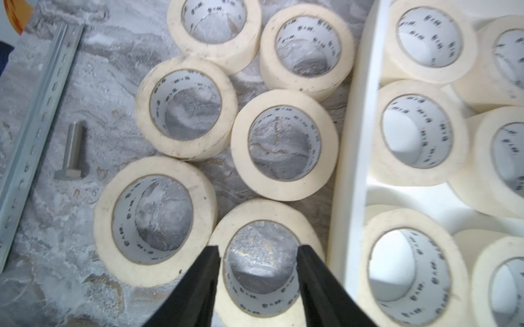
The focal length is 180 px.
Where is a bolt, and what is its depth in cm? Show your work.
Location: (68, 174)
Opposite edges: (67, 179), (69, 124)
Size in the image = sqrt((69 - 67)^2 + (179 - 124)^2) = 55 px
Physical size: about 6.4 cm
Distance from the camera = focal length * physical size / size in the image = 180 * 6.4 / 55 = 20.9 cm
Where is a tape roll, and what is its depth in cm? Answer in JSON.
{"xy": [144, 266], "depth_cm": 17.2}
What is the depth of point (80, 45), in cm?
25.2
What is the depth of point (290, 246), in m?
0.21
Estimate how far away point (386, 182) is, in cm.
21.4
